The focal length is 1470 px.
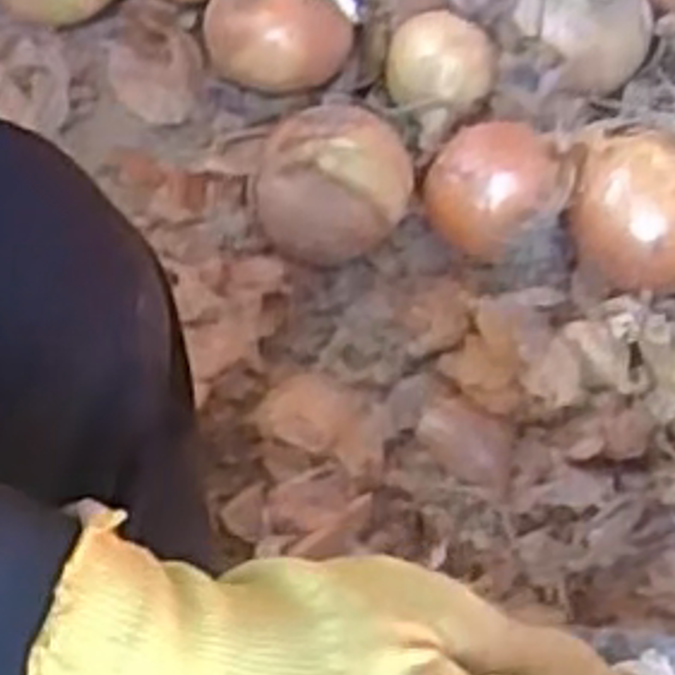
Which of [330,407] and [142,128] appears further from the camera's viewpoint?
[142,128]

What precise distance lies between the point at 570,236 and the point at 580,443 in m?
0.124

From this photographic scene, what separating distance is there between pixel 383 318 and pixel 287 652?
1.729ft

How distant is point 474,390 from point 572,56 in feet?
0.718

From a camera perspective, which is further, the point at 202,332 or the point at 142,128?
the point at 142,128

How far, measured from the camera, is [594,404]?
31.52 inches

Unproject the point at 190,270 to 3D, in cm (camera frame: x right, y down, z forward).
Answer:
(-8.1, -3.7, 81.5)

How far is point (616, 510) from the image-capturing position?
77.0 cm

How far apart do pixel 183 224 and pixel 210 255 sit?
27 millimetres

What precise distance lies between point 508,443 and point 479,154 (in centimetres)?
16.0

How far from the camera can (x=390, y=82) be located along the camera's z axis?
2.888 feet

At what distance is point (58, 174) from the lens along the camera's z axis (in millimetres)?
374

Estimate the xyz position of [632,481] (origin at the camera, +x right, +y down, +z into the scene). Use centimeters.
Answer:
(15.4, 7.6, 78.1)

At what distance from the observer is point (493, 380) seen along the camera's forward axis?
0.816 m

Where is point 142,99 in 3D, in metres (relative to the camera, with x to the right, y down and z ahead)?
(-0.117, -0.143, 0.889)

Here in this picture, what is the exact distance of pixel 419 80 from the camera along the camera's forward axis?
866mm

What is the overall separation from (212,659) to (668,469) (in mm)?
515

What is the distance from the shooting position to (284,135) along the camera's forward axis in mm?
815

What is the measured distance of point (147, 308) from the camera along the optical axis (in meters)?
0.373

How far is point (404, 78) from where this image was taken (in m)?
0.874
